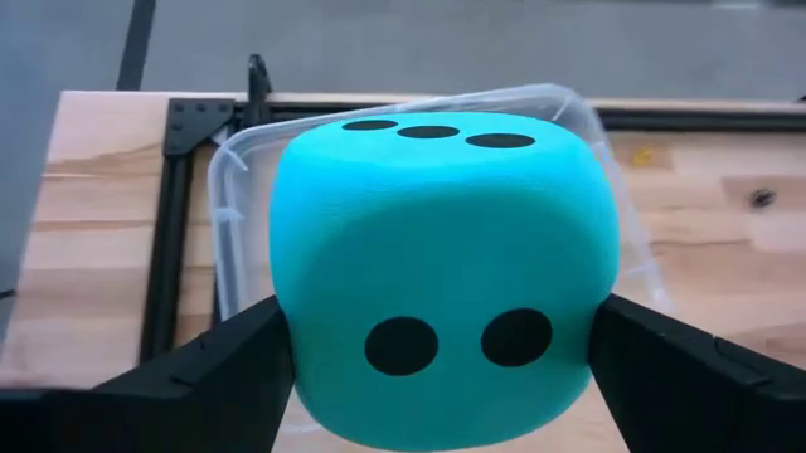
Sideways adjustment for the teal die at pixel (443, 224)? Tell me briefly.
From here, 0.1 inches to the left.

